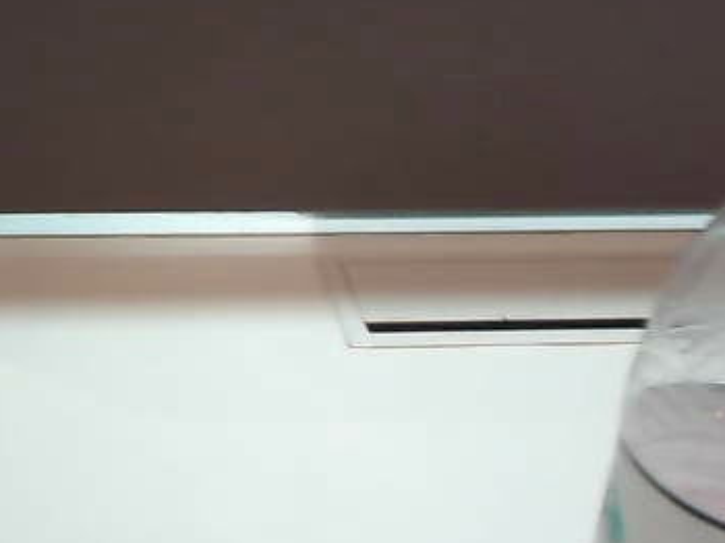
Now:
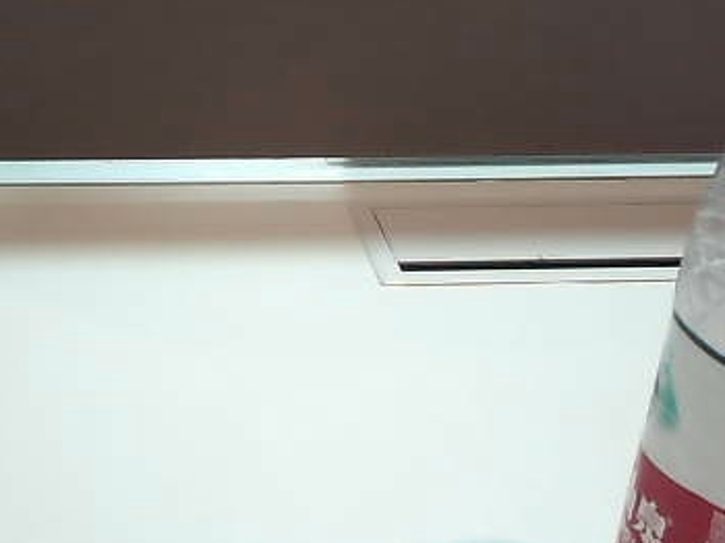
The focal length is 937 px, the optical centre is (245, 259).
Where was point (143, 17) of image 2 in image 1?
[116, 77]
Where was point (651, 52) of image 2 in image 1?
[611, 113]
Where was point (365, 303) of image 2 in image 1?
[333, 367]
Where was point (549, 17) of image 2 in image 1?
[513, 79]
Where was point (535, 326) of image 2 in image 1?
[498, 391]
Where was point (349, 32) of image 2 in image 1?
[318, 92]
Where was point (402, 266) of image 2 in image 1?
[370, 326]
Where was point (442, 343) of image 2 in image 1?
[407, 410]
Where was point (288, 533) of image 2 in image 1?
out of view
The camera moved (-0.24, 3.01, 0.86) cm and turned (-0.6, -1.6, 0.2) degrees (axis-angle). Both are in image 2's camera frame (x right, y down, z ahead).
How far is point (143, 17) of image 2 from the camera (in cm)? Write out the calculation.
In image 1: (116, 77)
Lens distortion: small
Corrected for the turn = (116, 77) rotated by (0.6, 1.6, -0.2) degrees = (142, 68)
Disparity in y = 68 - 17 = 51 px
Pixels from centre = 68 - 259 = -191 px
Depth = (focal length × move down - pixels from centre × move ahead) / disparity = (937 × 3.01 - (-191) × 0.86) / 51 = (2820.37 - (-164.26)) / 51 = 2984.63 / 51 = 58.5 cm
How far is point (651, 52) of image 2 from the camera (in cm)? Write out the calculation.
In image 1: (611, 113)
Lens distortion: small
Corrected for the turn = (611, 113) rotated by (0.6, 1.6, -0.2) degrees = (642, 100)
Disparity in y = 100 - 52 = 48 px
Pixels from centre = 100 - 259 = -159 px
Depth = (focal length × move down - pixels from centre × move ahead) / disparity = (937 × 3.01 - (-159) × 0.86) / 48 = (2820.37 - (-136.74)) / 48 = 2957.11 / 48 = 61.6 cm
